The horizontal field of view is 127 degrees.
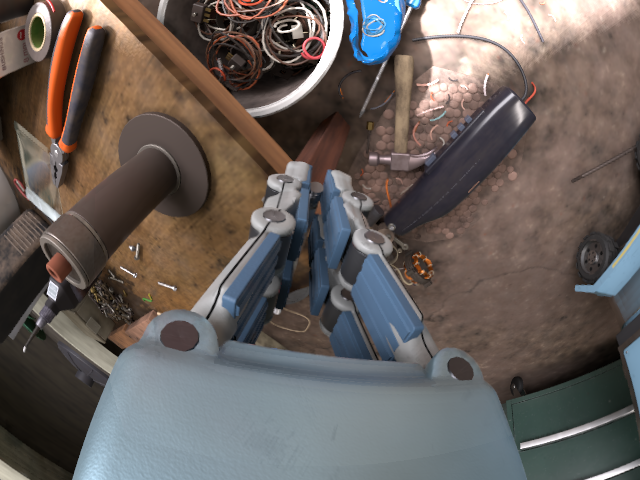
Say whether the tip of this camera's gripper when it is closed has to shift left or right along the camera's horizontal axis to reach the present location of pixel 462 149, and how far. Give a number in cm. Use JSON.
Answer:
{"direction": "right", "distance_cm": 23.1}

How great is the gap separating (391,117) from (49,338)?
1.279 metres

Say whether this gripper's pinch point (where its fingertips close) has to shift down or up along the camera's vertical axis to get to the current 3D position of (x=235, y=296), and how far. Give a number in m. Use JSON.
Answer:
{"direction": "down", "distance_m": 0.023}

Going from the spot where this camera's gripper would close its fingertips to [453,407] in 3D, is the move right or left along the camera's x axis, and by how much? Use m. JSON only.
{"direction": "right", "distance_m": 0.032}

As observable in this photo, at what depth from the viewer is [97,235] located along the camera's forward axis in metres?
0.131

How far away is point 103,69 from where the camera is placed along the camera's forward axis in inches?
6.03

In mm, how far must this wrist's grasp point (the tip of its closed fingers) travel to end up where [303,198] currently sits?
36

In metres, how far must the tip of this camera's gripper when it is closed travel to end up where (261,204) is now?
0.077

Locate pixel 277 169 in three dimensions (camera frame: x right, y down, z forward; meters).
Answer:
(-0.033, -0.055, 0.220)

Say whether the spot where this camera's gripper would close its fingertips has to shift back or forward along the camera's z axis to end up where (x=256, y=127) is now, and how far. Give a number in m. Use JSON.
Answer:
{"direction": "forward", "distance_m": 0.072}

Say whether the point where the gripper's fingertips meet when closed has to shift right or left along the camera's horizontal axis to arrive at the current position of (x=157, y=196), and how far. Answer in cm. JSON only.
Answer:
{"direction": "left", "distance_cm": 11.0}

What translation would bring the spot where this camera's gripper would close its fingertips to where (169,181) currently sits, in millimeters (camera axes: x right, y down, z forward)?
(-106, -34, 43)

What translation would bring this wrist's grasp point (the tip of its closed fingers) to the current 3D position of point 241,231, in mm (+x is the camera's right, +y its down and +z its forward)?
(-60, 3, 87)

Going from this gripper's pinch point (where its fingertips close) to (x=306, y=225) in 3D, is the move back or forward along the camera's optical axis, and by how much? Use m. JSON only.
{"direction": "back", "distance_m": 0.047}

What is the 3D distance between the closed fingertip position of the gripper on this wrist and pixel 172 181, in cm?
12.1

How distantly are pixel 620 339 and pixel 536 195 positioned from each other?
37.8cm

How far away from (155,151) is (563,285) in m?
0.926

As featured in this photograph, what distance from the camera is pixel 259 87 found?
379 mm

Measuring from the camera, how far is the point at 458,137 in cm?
40.1

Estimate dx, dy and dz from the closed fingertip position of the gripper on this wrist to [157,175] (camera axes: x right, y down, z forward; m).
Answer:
(-0.110, -0.036, 0.030)
